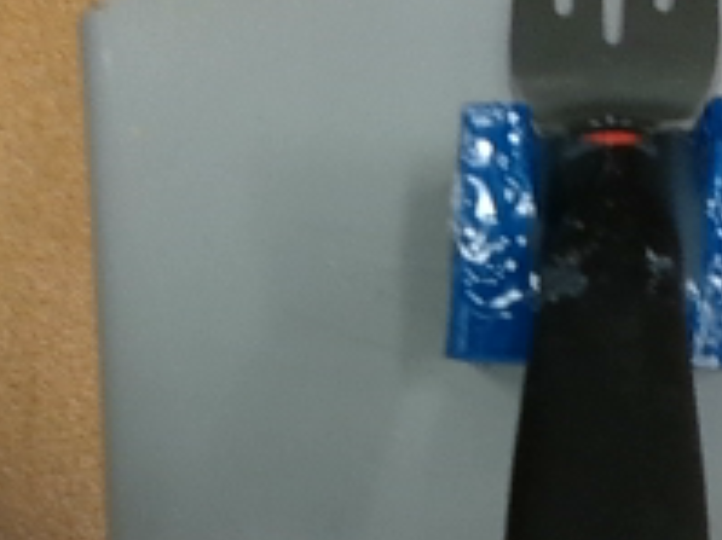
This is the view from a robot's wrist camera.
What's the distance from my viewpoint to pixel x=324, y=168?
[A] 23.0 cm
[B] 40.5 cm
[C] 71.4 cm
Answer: A
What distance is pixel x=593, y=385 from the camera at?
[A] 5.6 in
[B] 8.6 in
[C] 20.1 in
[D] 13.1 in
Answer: A
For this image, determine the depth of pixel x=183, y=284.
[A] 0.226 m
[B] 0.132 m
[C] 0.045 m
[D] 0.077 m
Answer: A
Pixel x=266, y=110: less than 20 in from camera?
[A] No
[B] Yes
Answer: B
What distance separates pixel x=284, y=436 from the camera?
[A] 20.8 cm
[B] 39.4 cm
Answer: A
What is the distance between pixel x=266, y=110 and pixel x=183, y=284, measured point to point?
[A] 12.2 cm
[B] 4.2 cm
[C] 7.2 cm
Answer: B
